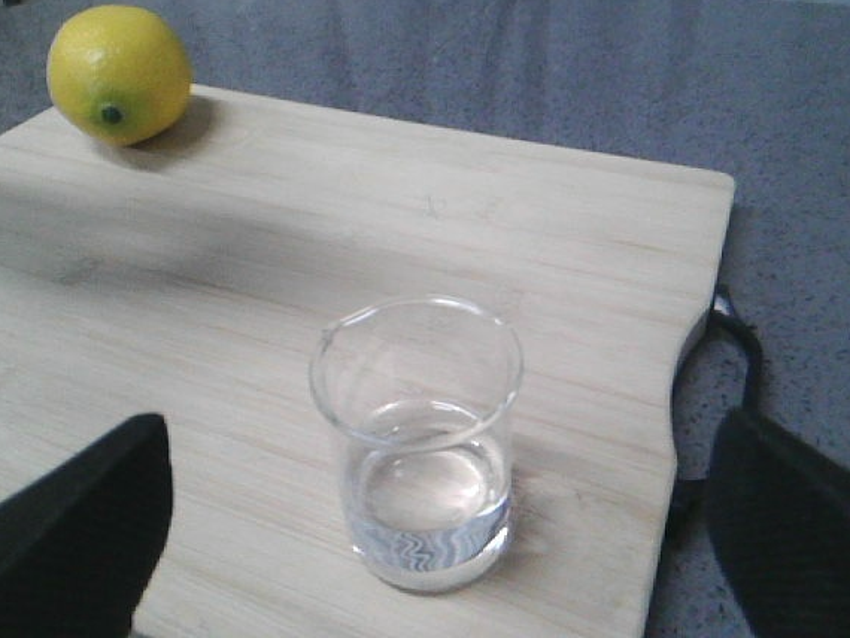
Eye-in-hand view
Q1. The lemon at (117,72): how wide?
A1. Best guess: 7.1 centimeters.

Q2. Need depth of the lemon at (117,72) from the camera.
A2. Somewhere near 35.1 centimeters.

